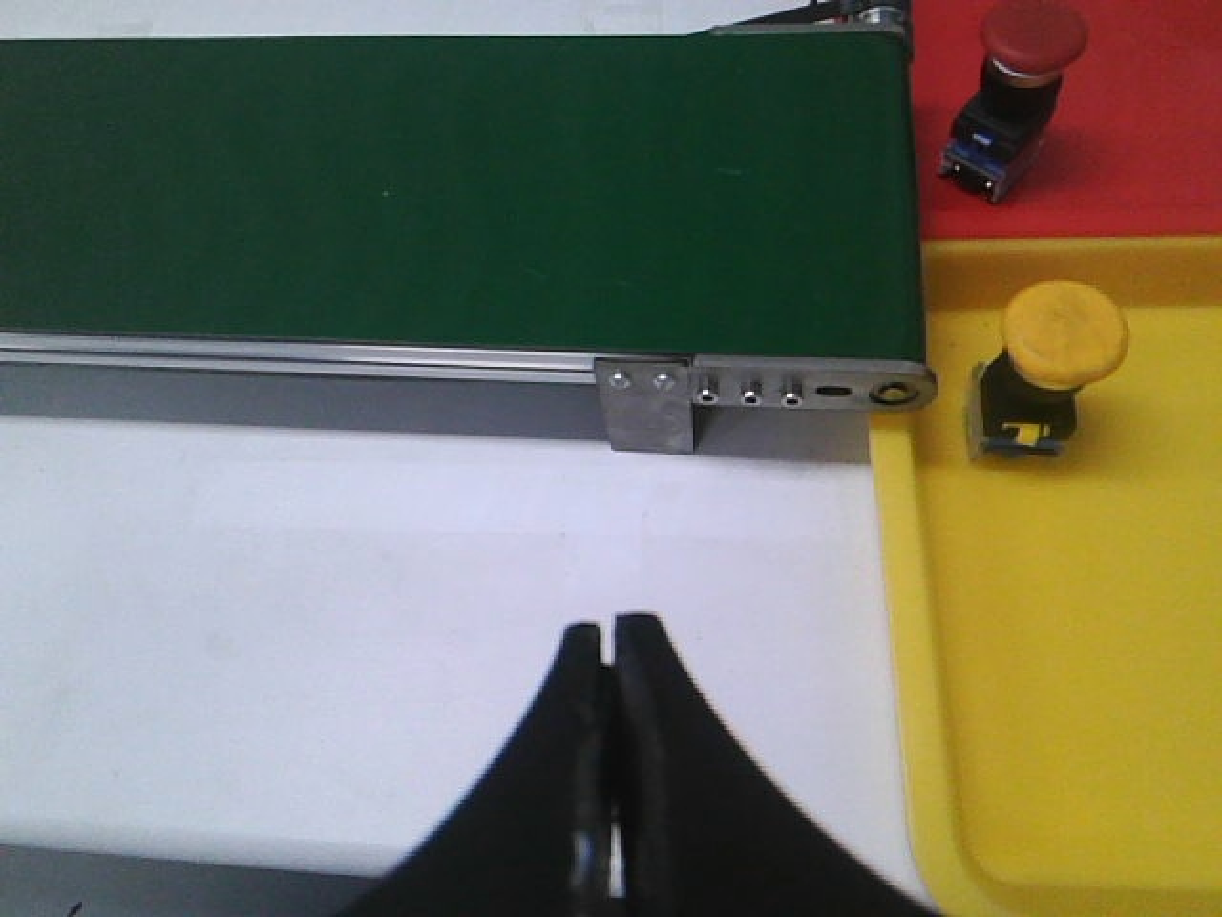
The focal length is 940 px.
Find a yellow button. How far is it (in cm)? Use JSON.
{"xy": [1062, 329], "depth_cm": 29.8}
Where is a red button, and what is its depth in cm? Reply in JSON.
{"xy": [1033, 37], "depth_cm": 35.1}
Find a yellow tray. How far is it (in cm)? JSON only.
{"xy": [1054, 583], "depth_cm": 34.0}
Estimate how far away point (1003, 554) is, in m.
0.35
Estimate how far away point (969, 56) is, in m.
0.45
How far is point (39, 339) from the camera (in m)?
0.35
